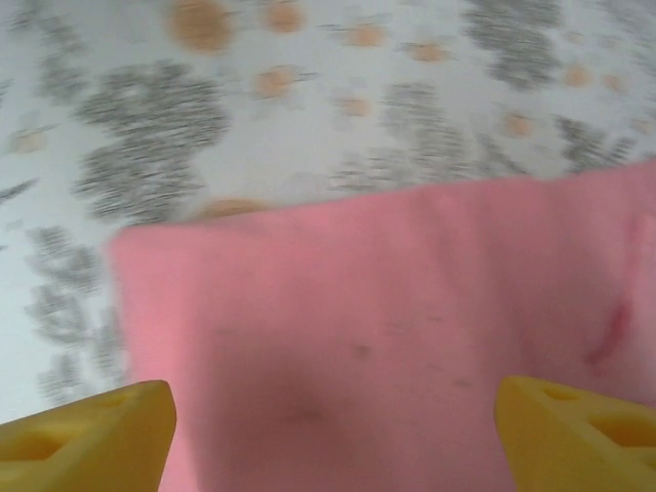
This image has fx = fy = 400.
- In this picture, how far from the camera is the pink cloth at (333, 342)?
- ~15.3 centimetres
- Does the extended centerline of the gripper come within 1 centimetre of the pink cloth?
- No
